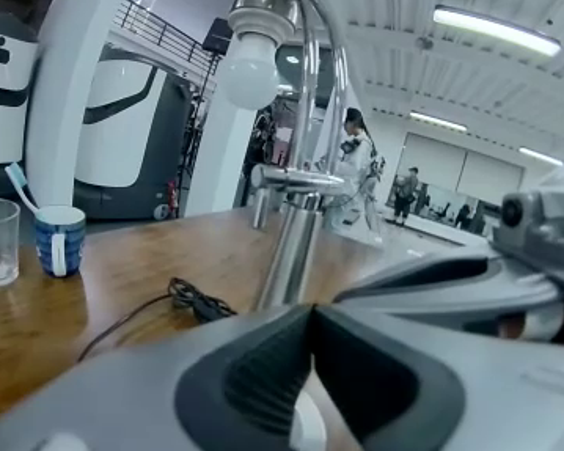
Prompt: Now find how far pixel (255, 51) is from the lamp post at (294, 249). Report lengths in mm. Roughly is fine. Format: JSON
Response: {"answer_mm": 143}

Prompt: How far is the lamp post at (294, 249) from where the picture was taken (mm)? Roughly is fine. Format: JSON
Response: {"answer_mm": 121}

Prompt: How far apart are pixel (236, 176) and the bulb at (253, 71) in real space, point to point (mm)? Roughly is fine. Format: JSON
Response: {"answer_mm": 1390}

Prompt: What's the z-distance of the bulb at (253, 71) from the camera (mm)? Roughly is fine. Format: JSON
Response: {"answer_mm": 152}

Prompt: From where this photo was taken, how far away is pixel (456, 82) (mm)? Roughly is fine. Format: JSON
Response: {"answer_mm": 2409}

